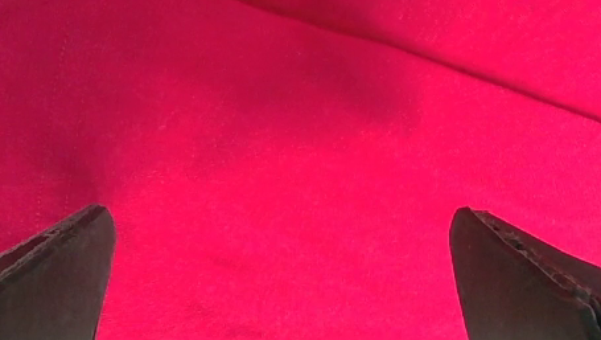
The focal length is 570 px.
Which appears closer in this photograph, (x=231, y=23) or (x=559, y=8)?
(x=231, y=23)

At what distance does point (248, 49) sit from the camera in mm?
150

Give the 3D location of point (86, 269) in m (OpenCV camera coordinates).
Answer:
(-0.048, 0.022, 0.127)

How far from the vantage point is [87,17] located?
0.431 feet

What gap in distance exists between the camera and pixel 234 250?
0.627ft

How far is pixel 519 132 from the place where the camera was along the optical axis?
0.664ft

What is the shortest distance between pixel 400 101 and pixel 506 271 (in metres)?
0.078

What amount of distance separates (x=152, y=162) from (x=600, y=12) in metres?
0.149

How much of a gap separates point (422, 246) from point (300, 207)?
0.059m

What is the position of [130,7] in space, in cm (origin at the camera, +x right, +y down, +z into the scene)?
(-4.0, -3.8, 13.3)

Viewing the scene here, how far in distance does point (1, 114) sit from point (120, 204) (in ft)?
0.136

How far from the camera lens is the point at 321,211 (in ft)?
0.636

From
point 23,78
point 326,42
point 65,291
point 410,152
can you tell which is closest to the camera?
point 65,291

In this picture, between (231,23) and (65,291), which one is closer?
(65,291)

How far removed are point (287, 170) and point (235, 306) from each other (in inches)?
2.37

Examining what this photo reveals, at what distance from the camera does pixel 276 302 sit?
213mm

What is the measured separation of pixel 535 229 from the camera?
0.240m

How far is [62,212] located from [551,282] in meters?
0.127

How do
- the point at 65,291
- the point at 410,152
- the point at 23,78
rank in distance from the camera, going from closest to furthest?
the point at 65,291 → the point at 23,78 → the point at 410,152

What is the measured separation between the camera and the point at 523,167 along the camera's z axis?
8.42 inches

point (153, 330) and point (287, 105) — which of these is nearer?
point (287, 105)

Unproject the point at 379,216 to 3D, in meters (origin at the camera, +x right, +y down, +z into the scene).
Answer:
(0.028, 0.016, 0.204)

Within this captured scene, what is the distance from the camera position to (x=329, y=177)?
0.186m
